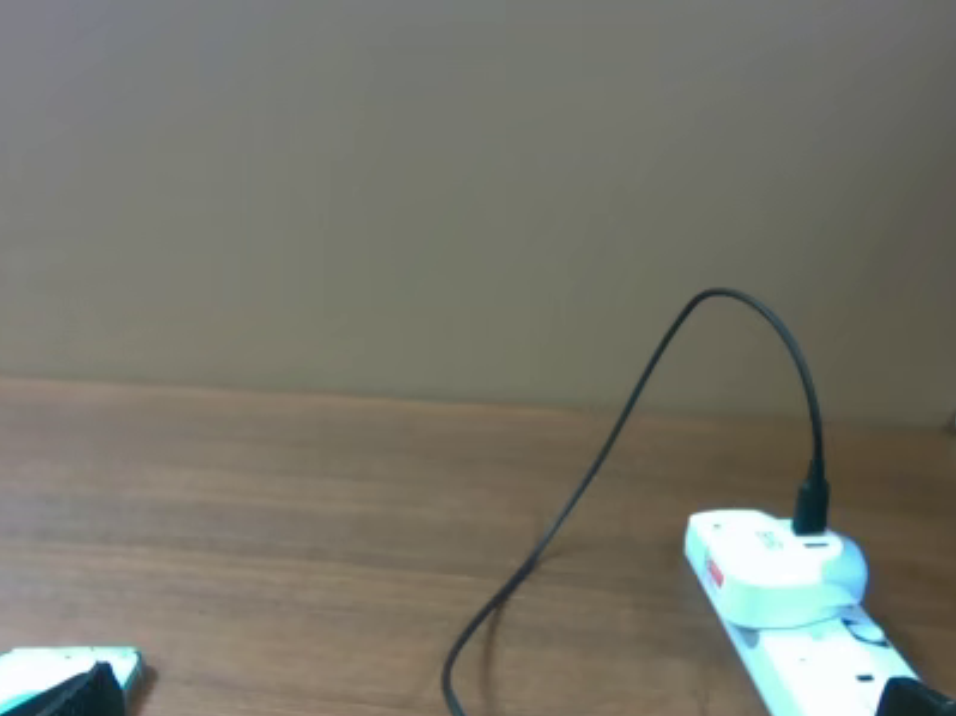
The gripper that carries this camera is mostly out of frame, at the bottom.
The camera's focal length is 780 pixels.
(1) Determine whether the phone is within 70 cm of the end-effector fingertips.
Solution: Yes
